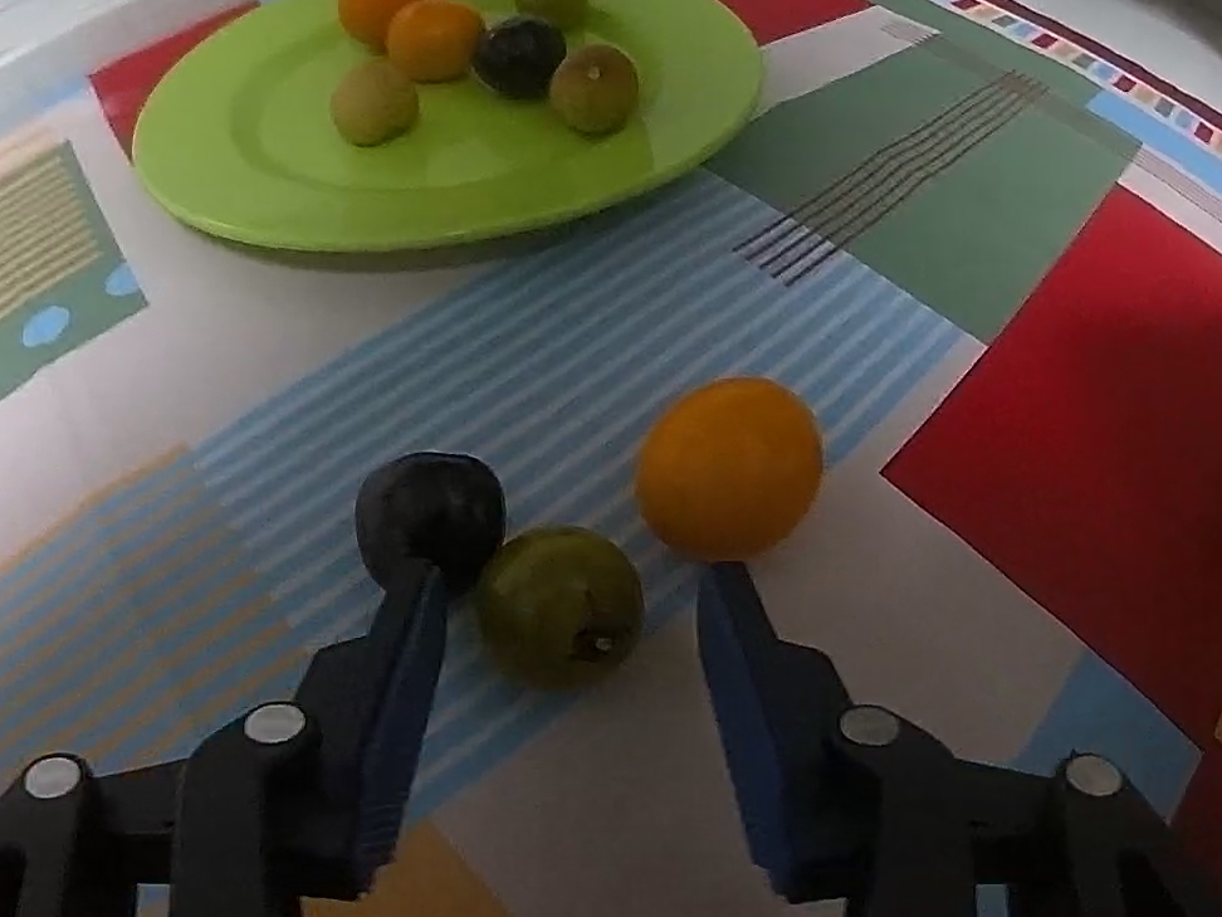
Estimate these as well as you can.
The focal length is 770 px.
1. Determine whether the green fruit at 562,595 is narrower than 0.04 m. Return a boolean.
True
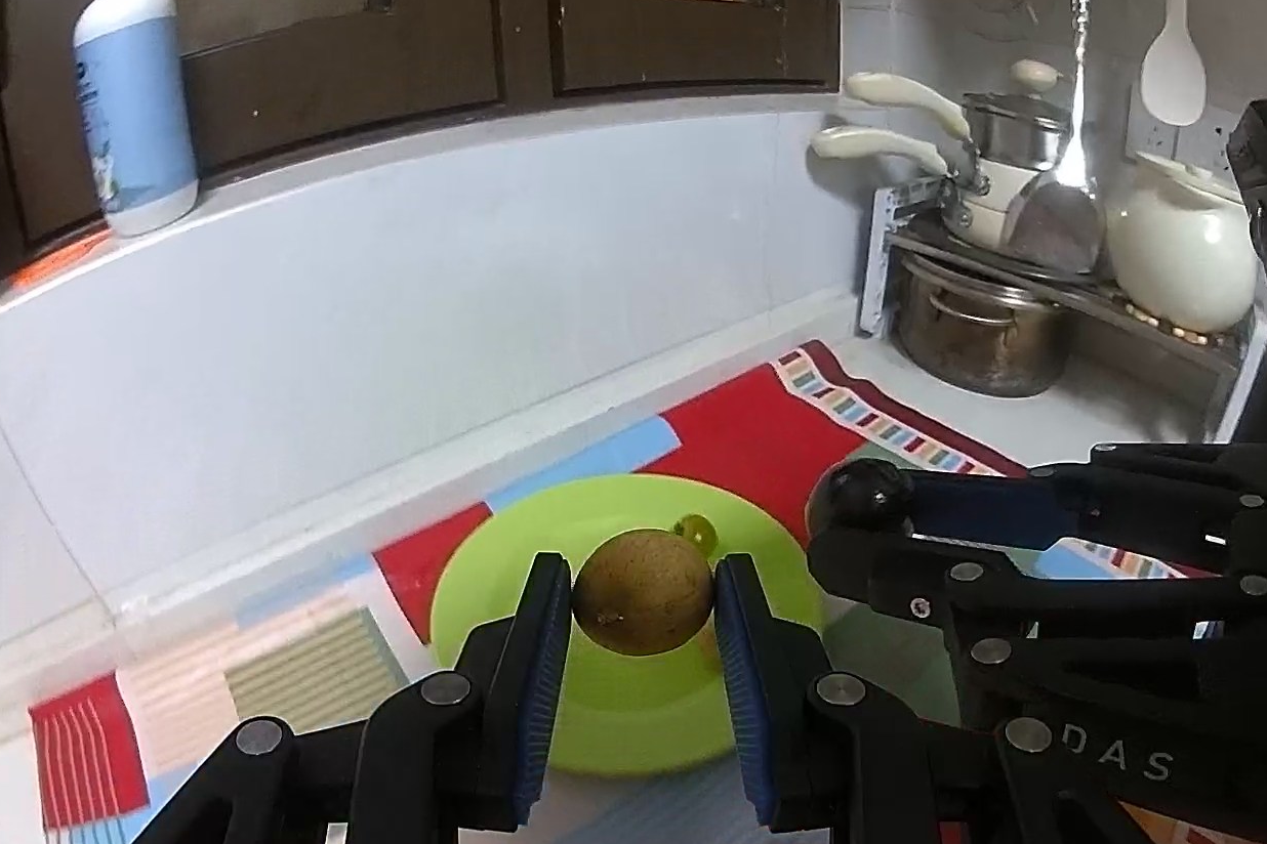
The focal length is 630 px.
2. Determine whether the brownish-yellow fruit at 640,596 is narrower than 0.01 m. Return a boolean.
False
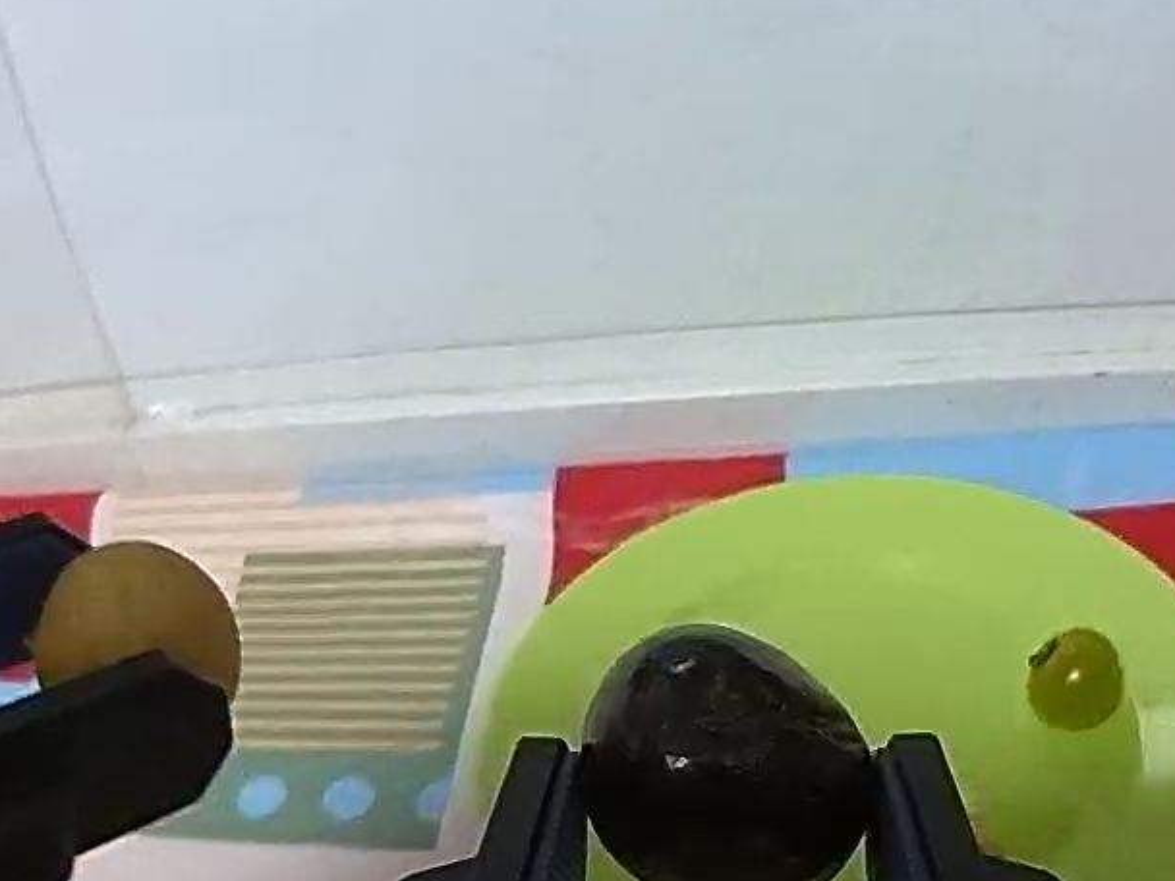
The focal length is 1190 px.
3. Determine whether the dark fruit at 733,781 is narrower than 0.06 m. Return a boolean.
True
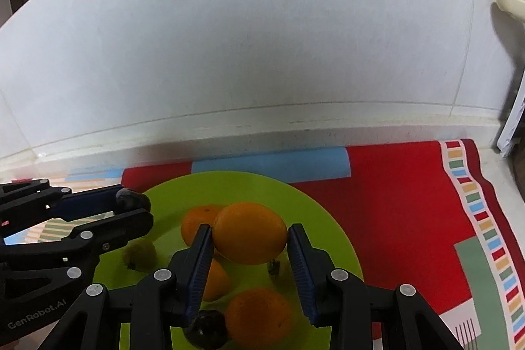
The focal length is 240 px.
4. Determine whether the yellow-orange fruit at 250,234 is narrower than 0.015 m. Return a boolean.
False
